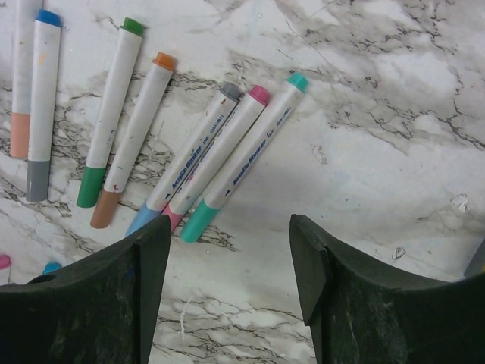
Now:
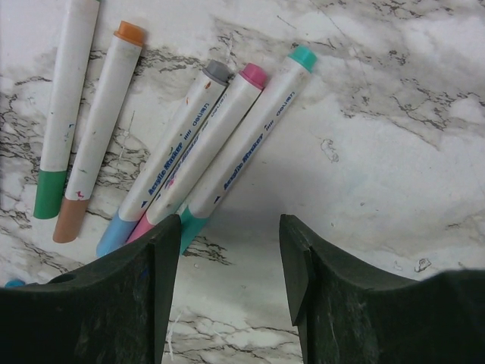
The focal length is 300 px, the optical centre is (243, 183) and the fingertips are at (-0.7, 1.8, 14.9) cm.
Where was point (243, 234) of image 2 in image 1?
[249, 224]
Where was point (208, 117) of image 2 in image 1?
[223, 126]
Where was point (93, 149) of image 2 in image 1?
[129, 151]
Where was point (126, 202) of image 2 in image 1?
[153, 194]
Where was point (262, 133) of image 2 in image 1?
[265, 140]
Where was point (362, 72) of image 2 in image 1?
[344, 93]
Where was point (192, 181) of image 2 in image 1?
[208, 178]
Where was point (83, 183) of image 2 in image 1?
[119, 178]
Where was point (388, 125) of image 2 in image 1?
[366, 135]
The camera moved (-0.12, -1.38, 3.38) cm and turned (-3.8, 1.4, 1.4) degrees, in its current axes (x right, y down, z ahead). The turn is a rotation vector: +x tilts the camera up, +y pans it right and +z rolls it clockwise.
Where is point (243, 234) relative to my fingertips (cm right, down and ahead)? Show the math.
Same point in image 1: (249, 224)
Lens distortion: small
Without the rotation = (249, 224) rotated by (3.8, -1.4, -1.4) degrees = (242, 204)
Shift in y = 204 − 234 = -30 px
Pixels from centre = 204 − 183 = 21 px
Depth = (focal length × move down − pixels from centre × move ahead) / shift = (300 × (-1.38) − 21 × 3.38) / (-30) = (-414 − 70.98) / (-30) = -484.98 / (-30) = 16.2 cm
Right of the camera = (x − centre x) × depth / focal length = (243 − 243) × 16.2 / 300 = 0.0 cm
Down from the camera = (y − centre y) × depth / focal length = (234 − 183) × 16.2 / 300 = 2.8 cm
Offset = (right, down, depth) − fingertips = (0.0, 2.8, 16.2) − (-0.7, 1.8, 14.9) = (0.7, 1.0, 1.3) cm
Between the fingers? maybe
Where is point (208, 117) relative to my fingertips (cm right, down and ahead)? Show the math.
Same point in image 1: (223, 126)
Lens distortion: small
Without the rotation = (223, 126) rotated by (3.8, -1.4, -1.4) degrees = (214, 106)
Shift in y = 106 − 117 = -11 px
Pixels from centre = 106 − 183 = -77 px
Depth = (focal length × move down − pixels from centre × move ahead) / shift = (300 × (-1.38) − (-77) × 3.38) / (-11) = (-414 − (-260.26)) / (-11) = -153.74 / (-11) = 14.0 cm
Right of the camera = (x − centre x) × depth / focal length = (208 − 243) × 14.0 / 300 = -1.6 cm
Down from the camera = (y − centre y) × depth / focal length = (117 − 183) × 14.0 / 300 = -3.1 cm
Offset = (right, down, depth) − fingertips = (-1.6, -3.1, 14.0) − (-0.7, 1.8, 14.9) = (-0.9, -4.9, -0.9) cm
Between the fingers? no
